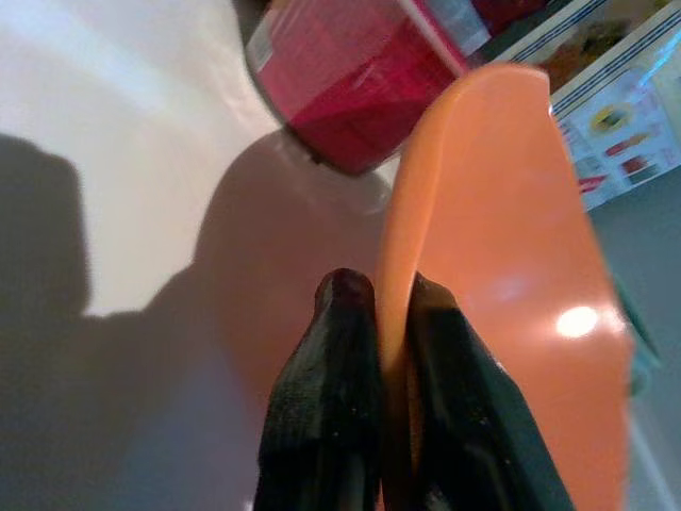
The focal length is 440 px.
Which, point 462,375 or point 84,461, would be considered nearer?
point 462,375

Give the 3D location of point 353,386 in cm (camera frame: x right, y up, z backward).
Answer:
(0.1, -1.9, -6.2)

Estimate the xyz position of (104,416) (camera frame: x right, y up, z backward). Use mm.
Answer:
(-56, -38, -101)

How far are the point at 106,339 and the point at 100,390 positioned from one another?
1.3 cm

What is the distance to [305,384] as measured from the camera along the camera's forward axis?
0.06 m

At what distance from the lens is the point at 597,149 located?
26.9 cm

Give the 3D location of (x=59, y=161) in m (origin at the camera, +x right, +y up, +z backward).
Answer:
(-0.080, 0.026, -0.120)

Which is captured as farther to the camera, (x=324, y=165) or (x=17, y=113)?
(x=324, y=165)

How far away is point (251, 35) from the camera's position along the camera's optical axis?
0.23 m

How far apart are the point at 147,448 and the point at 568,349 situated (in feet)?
0.67

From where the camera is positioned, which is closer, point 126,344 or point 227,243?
point 126,344

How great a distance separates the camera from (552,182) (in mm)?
195

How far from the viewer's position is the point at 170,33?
0.600 ft

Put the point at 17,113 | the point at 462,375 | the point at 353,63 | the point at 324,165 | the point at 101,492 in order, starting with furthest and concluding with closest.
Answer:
the point at 324,165 > the point at 353,63 > the point at 17,113 > the point at 101,492 > the point at 462,375

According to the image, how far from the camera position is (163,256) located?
131 millimetres

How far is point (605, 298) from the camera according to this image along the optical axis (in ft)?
0.75

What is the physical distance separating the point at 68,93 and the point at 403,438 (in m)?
0.14

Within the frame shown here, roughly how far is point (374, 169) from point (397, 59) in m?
0.08

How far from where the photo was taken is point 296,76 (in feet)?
0.67

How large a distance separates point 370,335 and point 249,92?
17.0 centimetres

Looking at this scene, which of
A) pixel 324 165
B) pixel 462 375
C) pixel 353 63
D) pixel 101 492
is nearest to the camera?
pixel 462 375

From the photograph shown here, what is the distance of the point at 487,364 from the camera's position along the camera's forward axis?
68 mm

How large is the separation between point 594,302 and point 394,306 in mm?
195
